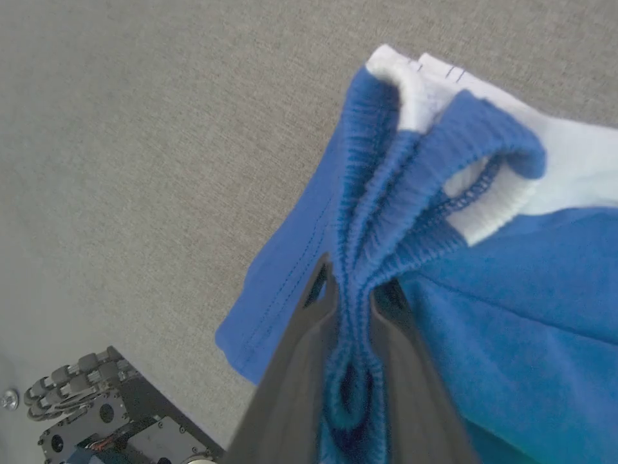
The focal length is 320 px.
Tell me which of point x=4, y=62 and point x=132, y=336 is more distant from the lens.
Point x=4, y=62

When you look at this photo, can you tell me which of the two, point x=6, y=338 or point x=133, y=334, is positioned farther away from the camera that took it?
Point x=6, y=338

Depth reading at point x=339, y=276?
8.9 cm

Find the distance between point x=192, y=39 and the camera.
18.9 cm

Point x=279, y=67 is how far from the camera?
16.6 cm

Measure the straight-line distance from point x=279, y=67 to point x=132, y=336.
17.8 cm

